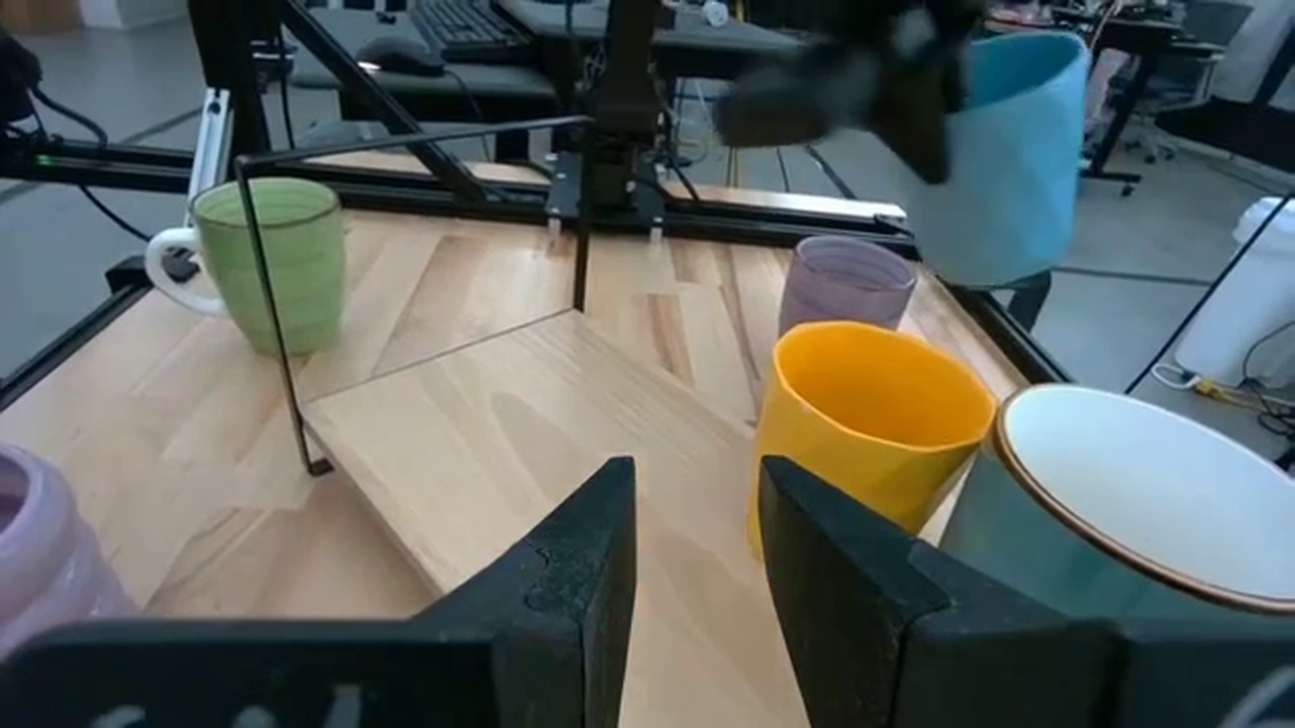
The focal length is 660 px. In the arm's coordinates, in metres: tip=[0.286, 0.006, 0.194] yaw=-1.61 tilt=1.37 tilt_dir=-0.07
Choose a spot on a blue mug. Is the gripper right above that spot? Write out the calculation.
Blue mug: pixel (1012, 150)
Going straight down, the gripper lands: below the picture
Gap right in the picture ~ 0.155 m
Gap up in the picture ~ 0.218 m
Picture right, in the arm's axes = (cos(yaw), sin(yaw)) = (cos(-1.61), sin(-1.61)) = (-0.039, -0.999)
Picture up, in the arm's axes = (-sin(yaw), cos(yaw)) = (0.999, -0.039)
Move = gap right * picture right + gap up * picture up = 0.155 * (-0.039, -0.999) + 0.218 * (0.999, -0.039) = (0.212, -0.163) m
Target = tip + move = (0.286, 0.006) + (0.212, -0.163) = (0.498, -0.157) m
Length of the move = sqrt(0.212**2 + (-0.163)**2) = 0.267 m
Lined up (within 0.02 m)? 0.267 >= 0.02, so no
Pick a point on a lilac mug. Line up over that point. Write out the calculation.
Lilac mug: pixel (850, 294)
Going straight down, the gripper lands: below the picture
Gap right in the picture ~ 0.143 m
Gap up in the picture ~ 0.317 m
Picture right, in the arm's axes = (cos(yaw), sin(yaw)) = (cos(-1.61), sin(-1.61)) = (-0.039, -0.999)
Picture up, in the arm's axes = (-sin(yaw), cos(yaw)) = (0.999, -0.039)
Move = gap right * picture right + gap up * picture up = 0.143 * (-0.039, -0.999) + 0.317 * (0.999, -0.039) = (0.311, -0.155) m
Target = tip + move = (0.286, 0.006) + (0.311, -0.155) = (0.597, -0.149) m
Length of the move = sqrt(0.311**2 + (-0.155)**2) = 0.347 m
Lined up to begin with (within 0.02 m)? 0.347 >= 0.02, so no
